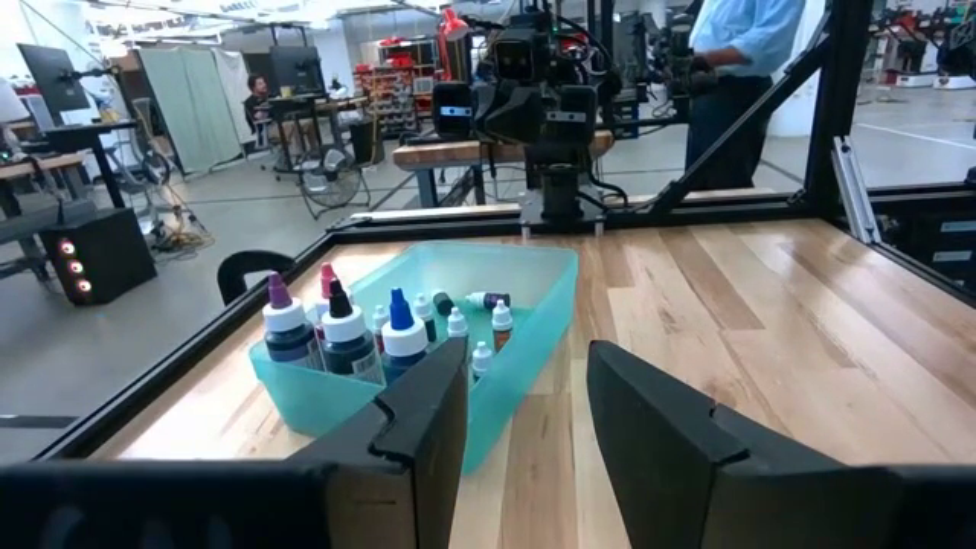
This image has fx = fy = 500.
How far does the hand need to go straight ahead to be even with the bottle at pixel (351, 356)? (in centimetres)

19.7 cm.

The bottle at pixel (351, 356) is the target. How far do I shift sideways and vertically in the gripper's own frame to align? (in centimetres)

Left: 10.5 cm / down: 10.6 cm.

